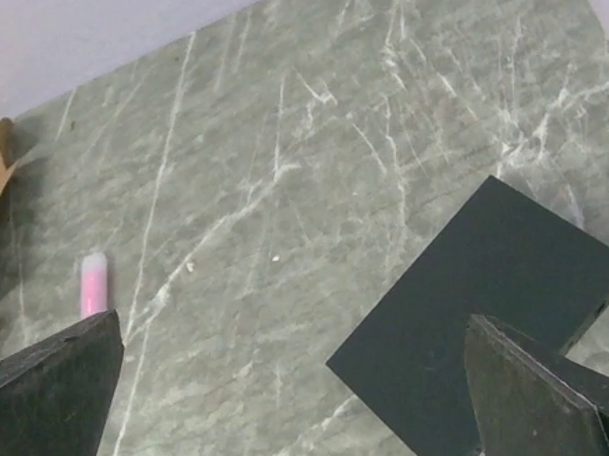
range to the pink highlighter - 50.3 centimeters
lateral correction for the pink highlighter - Left
